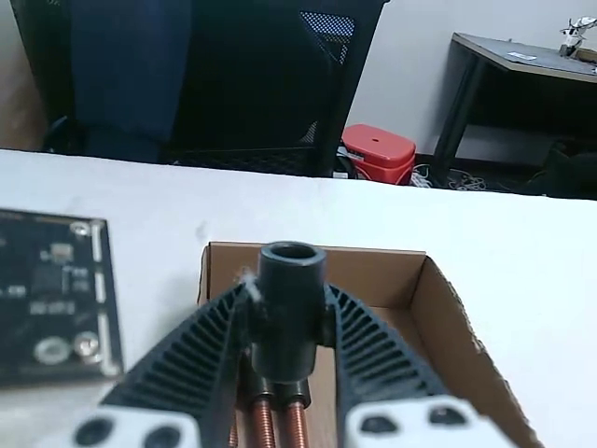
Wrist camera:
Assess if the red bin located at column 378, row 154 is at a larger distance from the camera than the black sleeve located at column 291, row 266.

Yes

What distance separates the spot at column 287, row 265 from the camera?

0.121 metres

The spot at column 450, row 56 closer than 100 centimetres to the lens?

No

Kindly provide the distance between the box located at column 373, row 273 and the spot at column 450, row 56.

1.691 metres

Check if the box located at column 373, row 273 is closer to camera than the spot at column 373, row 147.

Yes

